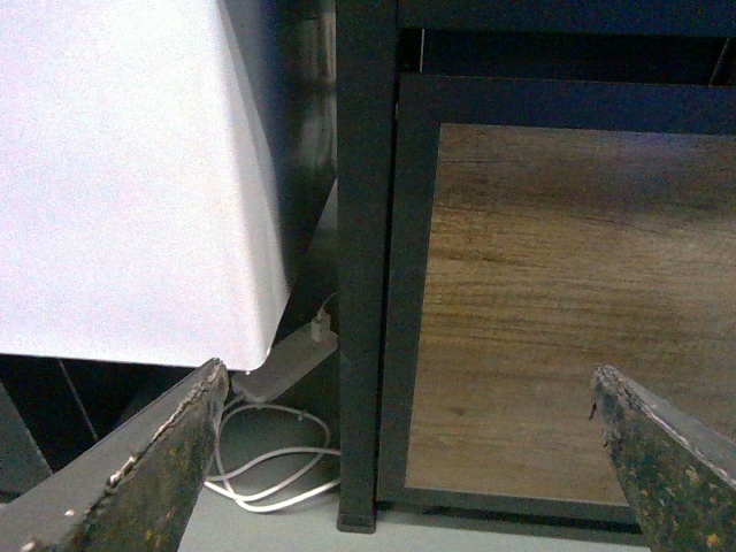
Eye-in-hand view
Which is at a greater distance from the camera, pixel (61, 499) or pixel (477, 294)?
pixel (477, 294)
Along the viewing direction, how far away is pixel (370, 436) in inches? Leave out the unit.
18.3
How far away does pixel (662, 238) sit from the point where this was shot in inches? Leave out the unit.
12.9
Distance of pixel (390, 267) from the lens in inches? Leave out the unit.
13.8
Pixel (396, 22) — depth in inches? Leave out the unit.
10.3
